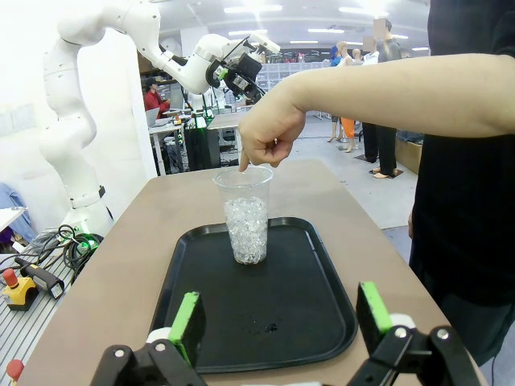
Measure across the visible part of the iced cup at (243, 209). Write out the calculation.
Physical size ~ 14.4 cm
Endpoints: (243, 172), (243, 263)
Apparent size = 263 - 172 = 91 px
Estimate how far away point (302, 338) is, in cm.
31.5
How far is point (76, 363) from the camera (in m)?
0.29
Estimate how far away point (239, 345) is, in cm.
31.6
